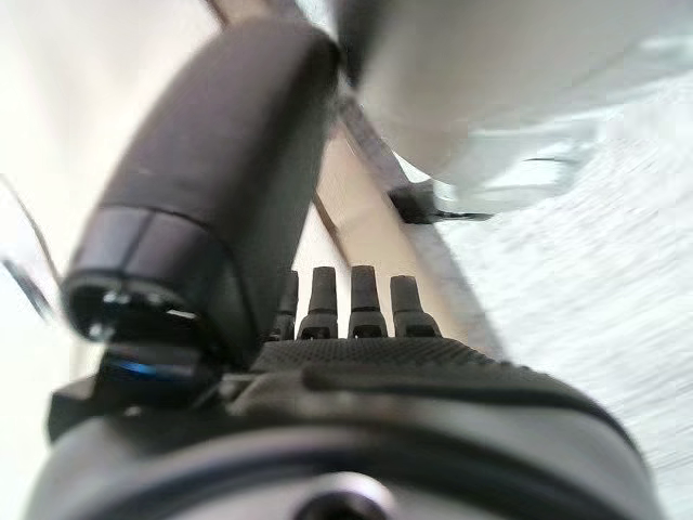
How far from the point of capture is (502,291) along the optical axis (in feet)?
1.866

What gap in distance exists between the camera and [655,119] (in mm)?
470

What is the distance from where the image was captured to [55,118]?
1.194ft

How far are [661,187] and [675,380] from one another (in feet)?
1.001

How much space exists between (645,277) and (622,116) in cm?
24.7

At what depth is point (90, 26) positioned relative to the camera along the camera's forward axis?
392 mm

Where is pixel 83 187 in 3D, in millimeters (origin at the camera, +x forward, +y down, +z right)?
(358, -76, -257)

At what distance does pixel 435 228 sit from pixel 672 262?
34.4 cm

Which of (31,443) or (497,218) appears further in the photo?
(497,218)

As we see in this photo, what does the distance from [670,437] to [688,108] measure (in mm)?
514

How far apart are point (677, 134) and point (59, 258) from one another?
2.691ft

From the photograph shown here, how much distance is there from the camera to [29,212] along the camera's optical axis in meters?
0.350

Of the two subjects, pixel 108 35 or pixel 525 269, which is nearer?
pixel 108 35

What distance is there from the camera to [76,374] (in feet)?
1.178

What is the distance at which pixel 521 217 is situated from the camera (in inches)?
21.39

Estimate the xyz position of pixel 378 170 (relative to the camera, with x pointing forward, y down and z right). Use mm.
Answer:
(609, -162, 108)

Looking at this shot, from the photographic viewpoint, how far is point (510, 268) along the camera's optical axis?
0.559m

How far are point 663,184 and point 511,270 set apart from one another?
237 mm

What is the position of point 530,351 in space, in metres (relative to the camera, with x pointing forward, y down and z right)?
(0.570, 0.163, 0.364)

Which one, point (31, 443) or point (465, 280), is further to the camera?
point (465, 280)

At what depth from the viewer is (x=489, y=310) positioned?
58.0 cm
